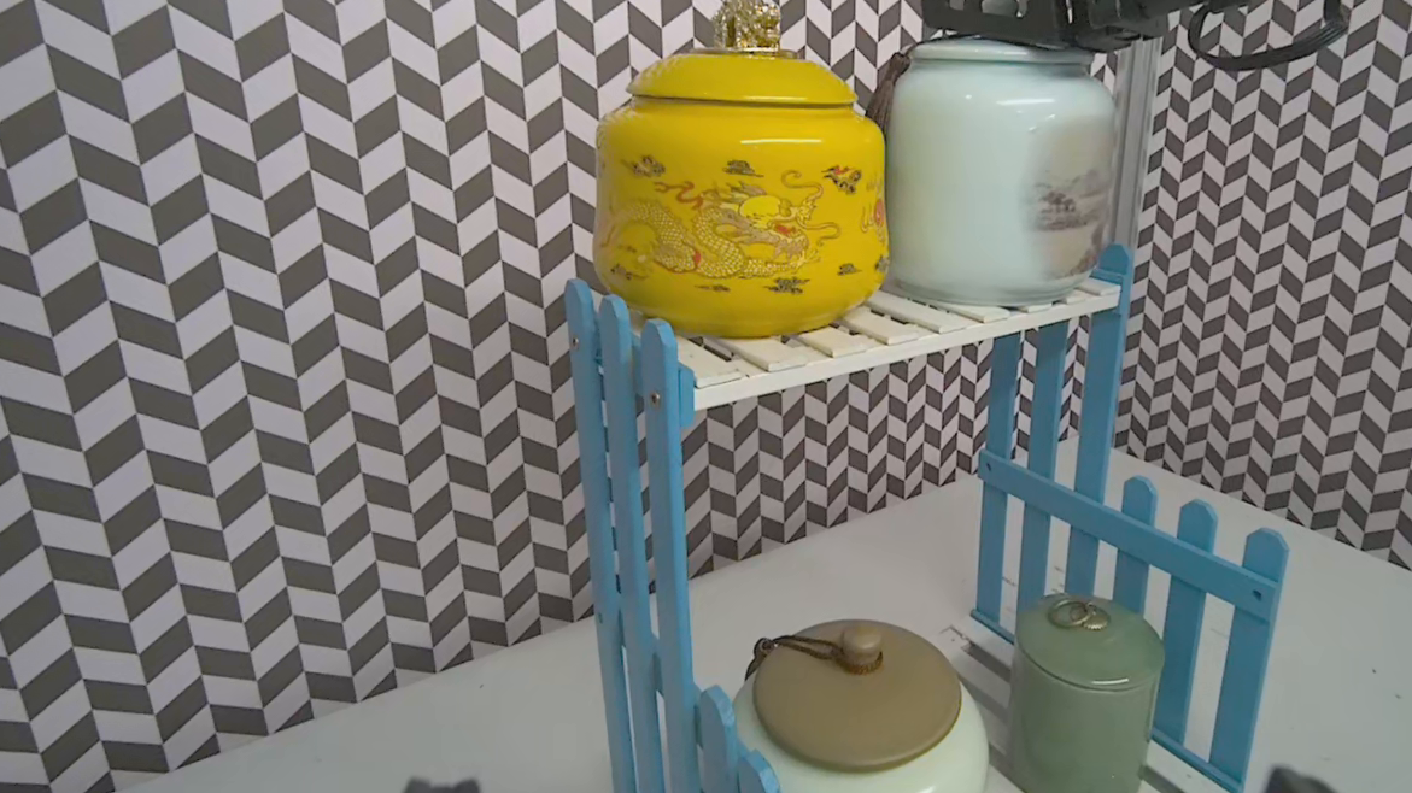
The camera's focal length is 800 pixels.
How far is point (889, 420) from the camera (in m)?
0.82
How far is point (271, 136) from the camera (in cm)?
47.0
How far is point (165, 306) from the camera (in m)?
0.46
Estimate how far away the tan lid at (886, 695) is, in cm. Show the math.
Real size ≈ 9.7 cm
Edge pixels: (754, 695), (960, 695)
Size in pixels = 960 − 754 = 206 px
Depth = focal length × real size ÷ size in pixels = 800 × 9.7 ÷ 206 = 37.7 cm
